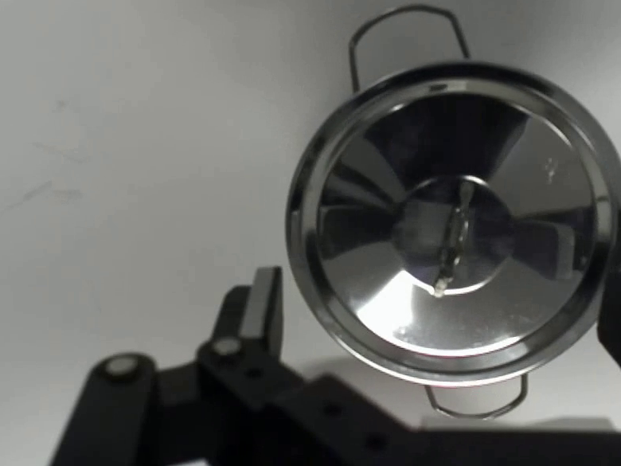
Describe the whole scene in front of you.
A shiny metal pot with its lid on sits on a plain, pale surface, seen from above. The pot has wire side handles, and the lid has a handle across its middle. Dark parts of my gripper show along the bottom and at the right edge.
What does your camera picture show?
It shows a top-down view of a lidded, shiny metal pot on a pale surface, with parts of a black gripper in view.
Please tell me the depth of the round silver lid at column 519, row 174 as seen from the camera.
approximately 0.165 m
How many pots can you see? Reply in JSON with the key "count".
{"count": 1}
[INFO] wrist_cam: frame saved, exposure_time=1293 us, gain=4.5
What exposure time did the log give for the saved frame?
1293 us
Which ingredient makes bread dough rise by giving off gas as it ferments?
Yeast
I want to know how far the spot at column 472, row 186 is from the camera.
approximately 0.168 m
